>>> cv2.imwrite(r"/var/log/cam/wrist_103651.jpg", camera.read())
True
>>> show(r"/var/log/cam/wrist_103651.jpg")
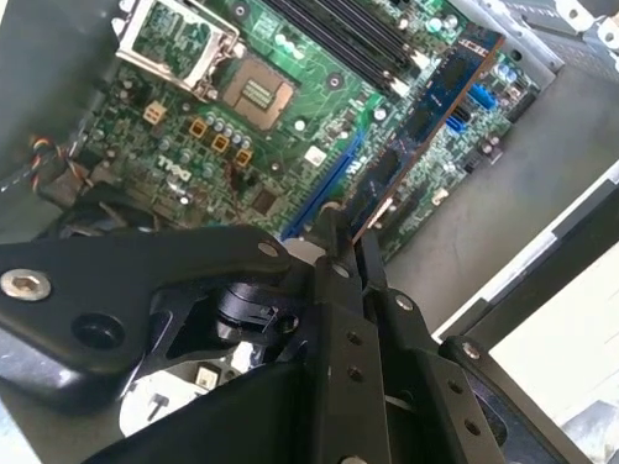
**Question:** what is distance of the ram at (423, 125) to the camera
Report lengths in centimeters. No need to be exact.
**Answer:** 14 cm

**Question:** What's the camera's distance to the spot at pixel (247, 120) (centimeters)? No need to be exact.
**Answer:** 35 cm

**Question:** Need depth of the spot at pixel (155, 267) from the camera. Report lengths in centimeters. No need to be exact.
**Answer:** 9 cm

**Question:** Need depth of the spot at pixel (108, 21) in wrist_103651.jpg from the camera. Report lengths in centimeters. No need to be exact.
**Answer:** 30 cm

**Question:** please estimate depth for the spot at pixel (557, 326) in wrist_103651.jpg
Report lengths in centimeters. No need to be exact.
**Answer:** 44 cm

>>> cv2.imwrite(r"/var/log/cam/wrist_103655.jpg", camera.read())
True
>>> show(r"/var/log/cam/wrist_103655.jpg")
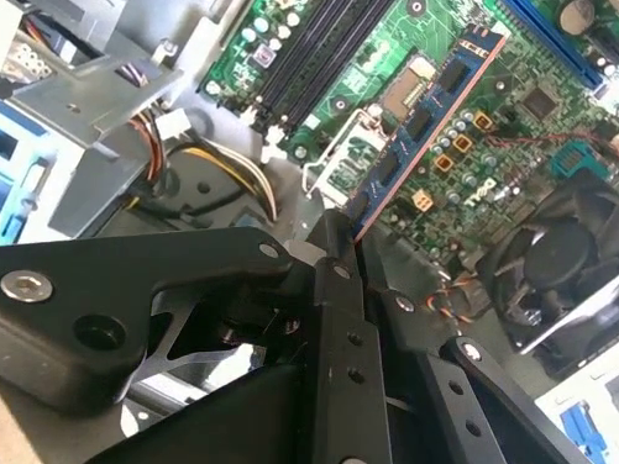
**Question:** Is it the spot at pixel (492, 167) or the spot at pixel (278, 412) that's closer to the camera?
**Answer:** the spot at pixel (278, 412)

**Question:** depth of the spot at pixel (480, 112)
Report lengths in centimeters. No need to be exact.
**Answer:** 33 cm

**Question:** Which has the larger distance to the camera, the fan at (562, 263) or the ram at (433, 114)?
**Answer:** the fan

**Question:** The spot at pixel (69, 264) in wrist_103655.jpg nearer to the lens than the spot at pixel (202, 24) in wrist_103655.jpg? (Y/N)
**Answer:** Y

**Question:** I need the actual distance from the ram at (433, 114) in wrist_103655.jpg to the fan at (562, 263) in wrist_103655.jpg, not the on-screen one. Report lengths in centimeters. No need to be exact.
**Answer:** 16 cm

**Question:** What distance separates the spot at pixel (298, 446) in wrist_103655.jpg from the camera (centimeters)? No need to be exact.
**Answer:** 7 cm

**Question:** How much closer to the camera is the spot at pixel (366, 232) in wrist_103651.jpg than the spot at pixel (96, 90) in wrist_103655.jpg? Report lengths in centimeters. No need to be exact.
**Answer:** 9 cm

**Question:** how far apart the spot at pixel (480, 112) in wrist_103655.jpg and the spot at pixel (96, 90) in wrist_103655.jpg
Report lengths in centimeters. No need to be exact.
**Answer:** 23 cm

